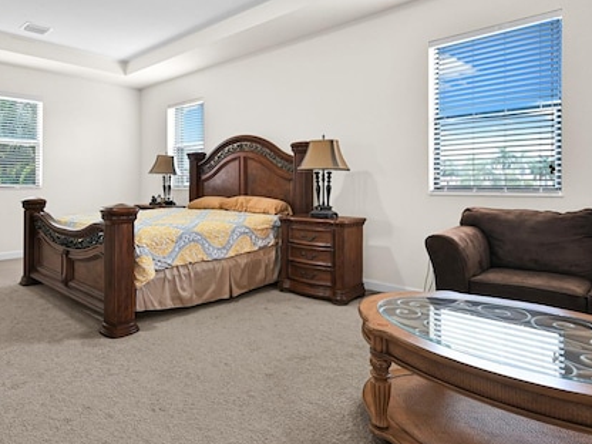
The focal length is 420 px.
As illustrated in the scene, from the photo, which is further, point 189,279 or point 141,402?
point 189,279

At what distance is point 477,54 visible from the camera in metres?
3.62

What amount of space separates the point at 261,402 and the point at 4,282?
345 centimetres

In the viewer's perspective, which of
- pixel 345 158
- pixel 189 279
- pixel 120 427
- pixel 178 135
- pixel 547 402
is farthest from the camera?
pixel 178 135

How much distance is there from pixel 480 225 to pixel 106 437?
2.76 m

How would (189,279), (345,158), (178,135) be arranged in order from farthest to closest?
(178,135) → (345,158) → (189,279)

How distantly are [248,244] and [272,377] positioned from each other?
1.69 meters

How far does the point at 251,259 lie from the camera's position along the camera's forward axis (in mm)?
3899

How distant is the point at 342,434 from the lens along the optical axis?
5.91ft

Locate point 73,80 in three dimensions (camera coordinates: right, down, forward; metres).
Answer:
(-3.29, -2.09, 5.78)

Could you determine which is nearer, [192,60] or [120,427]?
[120,427]

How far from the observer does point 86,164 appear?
6061 mm

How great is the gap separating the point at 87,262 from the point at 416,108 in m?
3.07

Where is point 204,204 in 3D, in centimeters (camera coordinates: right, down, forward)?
(-115, -22, 511)

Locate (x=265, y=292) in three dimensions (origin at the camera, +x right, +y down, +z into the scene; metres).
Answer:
(-0.31, 0.66, 4.03)

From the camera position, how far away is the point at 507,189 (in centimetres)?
355

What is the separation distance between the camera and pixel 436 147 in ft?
12.7

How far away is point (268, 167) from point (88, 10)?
2.52 meters

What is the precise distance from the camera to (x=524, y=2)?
3.35 m

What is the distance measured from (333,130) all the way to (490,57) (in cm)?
148

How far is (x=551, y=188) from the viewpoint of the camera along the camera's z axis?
3.37 m

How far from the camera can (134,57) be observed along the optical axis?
5.67 metres

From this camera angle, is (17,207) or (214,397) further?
(17,207)
